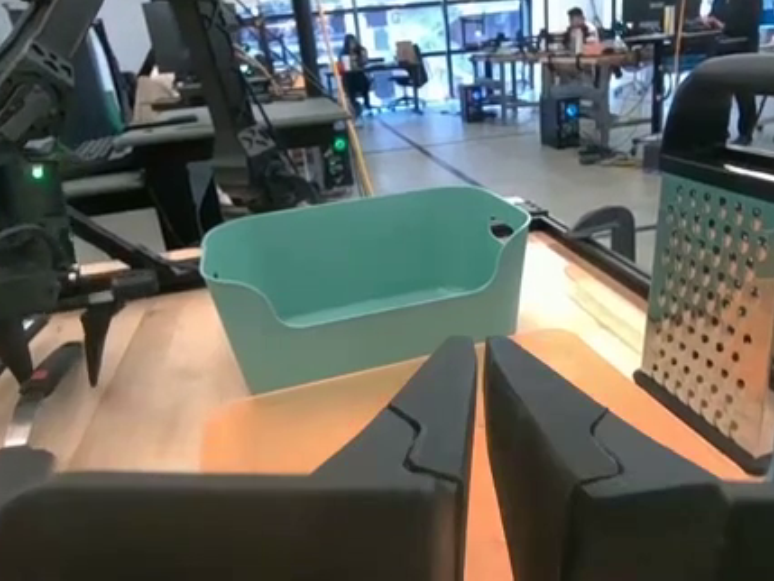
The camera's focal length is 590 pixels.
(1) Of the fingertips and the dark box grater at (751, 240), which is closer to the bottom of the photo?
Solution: The fingertips
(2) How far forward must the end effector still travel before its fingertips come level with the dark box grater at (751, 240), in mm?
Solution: 226
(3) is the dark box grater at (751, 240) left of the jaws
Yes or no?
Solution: No
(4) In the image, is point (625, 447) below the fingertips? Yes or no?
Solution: Yes
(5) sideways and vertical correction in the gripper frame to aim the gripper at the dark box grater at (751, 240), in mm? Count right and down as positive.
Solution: 176, 53
